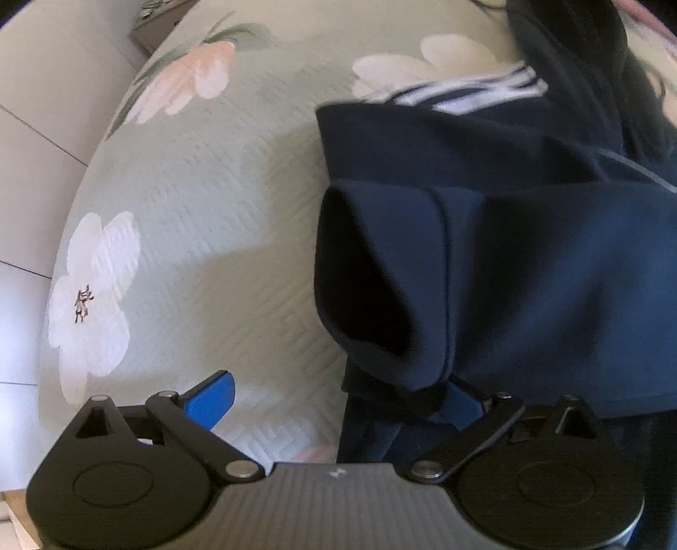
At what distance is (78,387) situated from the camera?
0.23m

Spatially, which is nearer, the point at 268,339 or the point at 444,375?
the point at 444,375

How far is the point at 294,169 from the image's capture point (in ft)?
0.74

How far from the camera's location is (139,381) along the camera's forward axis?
21.4 cm

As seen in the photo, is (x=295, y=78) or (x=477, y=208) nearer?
(x=477, y=208)

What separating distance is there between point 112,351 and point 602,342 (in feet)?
1.16

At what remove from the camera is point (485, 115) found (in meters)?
0.19

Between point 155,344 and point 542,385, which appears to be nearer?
point 542,385

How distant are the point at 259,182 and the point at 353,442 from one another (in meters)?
0.20

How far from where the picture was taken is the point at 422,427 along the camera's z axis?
0.463 ft

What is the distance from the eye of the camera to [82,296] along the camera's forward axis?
0.25 m

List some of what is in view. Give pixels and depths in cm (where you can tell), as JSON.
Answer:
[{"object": "pale wall", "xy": [38, 126]}, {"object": "navy hooded garment", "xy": [528, 262]}, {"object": "small cluttered stand", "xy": [160, 16]}, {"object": "pale green floral bedspread", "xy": [220, 203], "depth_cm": 23.2}]

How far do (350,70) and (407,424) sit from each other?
29.4 cm

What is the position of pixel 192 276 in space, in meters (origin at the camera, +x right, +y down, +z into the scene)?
(-0.111, -0.016, 0.223)

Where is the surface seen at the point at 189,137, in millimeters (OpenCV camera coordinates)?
(-149, -161, 262)

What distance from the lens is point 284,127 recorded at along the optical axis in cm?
23.8

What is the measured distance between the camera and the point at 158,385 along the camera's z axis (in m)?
0.21

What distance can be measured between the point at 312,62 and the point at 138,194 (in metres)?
0.22
